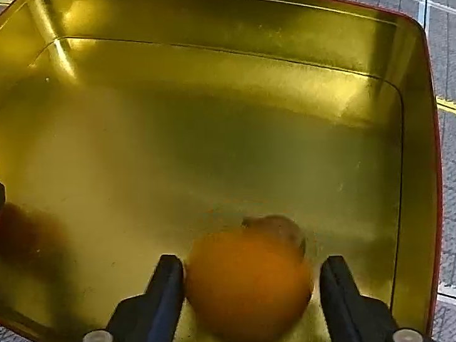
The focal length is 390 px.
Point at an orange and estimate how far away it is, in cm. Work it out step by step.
Pixel: (247, 283)
Edge pixels: (189, 255), (300, 315)
Apparent size = √((300 − 189)² + (315 − 255)²) = 126 px
True size ≈ 3.7 cm
Distance = focal length × true size ÷ apparent size = 390 × 3.7 ÷ 126 = 11.5 cm
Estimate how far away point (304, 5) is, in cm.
18.2
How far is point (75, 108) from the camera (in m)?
0.204
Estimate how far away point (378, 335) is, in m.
0.078
